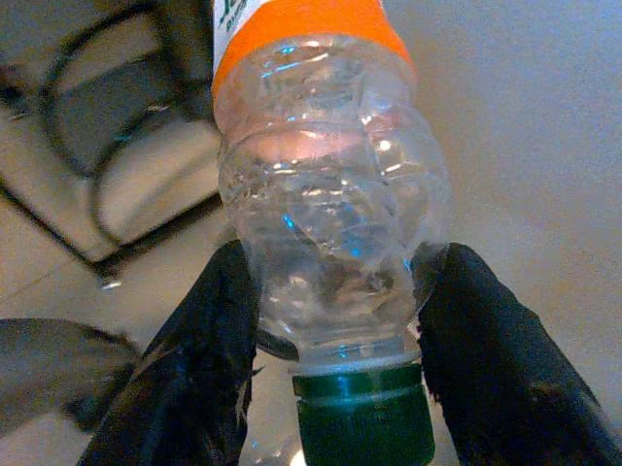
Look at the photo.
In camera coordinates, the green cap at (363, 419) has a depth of 3.0 inches.
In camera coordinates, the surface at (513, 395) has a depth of 2.4 inches.
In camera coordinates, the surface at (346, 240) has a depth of 3.2 inches.
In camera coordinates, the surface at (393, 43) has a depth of 4.0 inches.
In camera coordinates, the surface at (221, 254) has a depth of 3.6 inches.
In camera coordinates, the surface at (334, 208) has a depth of 3.2 inches.
